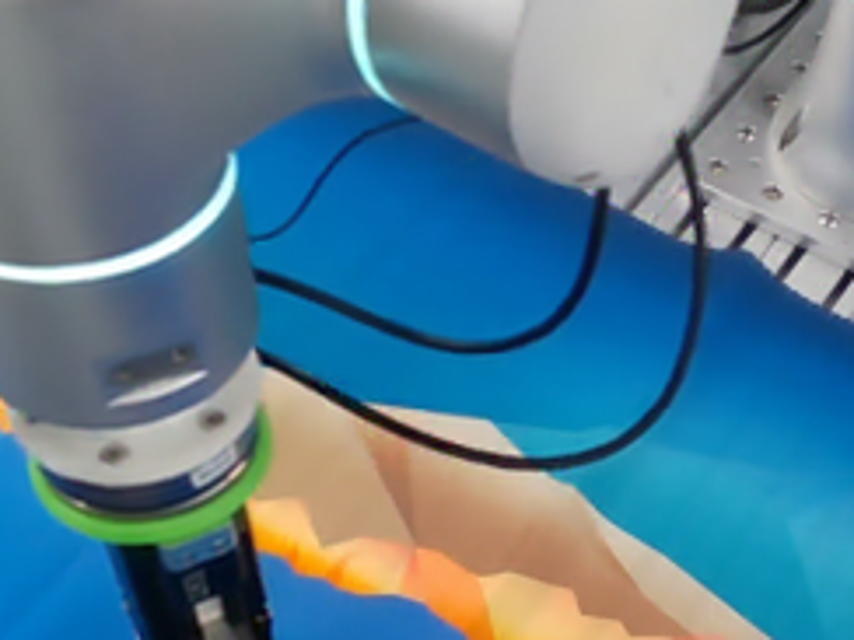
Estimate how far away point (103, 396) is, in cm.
52.1
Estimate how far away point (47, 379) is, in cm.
51.4
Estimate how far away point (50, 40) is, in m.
0.42
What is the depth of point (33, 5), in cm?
41.2
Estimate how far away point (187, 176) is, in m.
0.48
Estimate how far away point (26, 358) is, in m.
0.51
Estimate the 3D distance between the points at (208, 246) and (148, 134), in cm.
6.5
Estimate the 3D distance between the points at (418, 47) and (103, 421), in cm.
16.8
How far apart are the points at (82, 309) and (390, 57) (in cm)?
12.3
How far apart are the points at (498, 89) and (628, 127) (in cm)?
4.0
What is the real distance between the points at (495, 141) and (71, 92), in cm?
12.1
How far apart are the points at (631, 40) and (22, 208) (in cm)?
18.2
